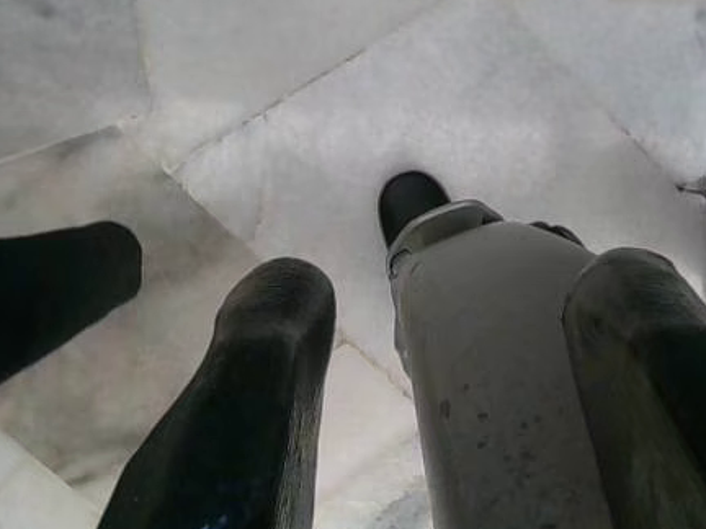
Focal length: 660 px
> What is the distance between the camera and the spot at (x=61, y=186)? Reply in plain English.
From the viewpoint of this photo, the spot at (x=61, y=186) is 59.7 cm away.
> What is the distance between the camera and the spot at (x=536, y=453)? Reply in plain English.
The spot at (x=536, y=453) lies at roughly 9.9 cm from the camera.
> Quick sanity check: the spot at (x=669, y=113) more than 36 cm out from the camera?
yes
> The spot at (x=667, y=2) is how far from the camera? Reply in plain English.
From where the picture was taken, the spot at (x=667, y=2) is about 54.0 cm away.
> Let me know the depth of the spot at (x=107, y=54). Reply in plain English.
From the lens, the spot at (x=107, y=54) is about 57.4 cm away.
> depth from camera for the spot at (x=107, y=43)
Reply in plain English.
The distance between the camera and the spot at (x=107, y=43) comes out to 57.3 cm.
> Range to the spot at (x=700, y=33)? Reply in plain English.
The z-distance from the camera to the spot at (x=700, y=33) is 54.2 cm.
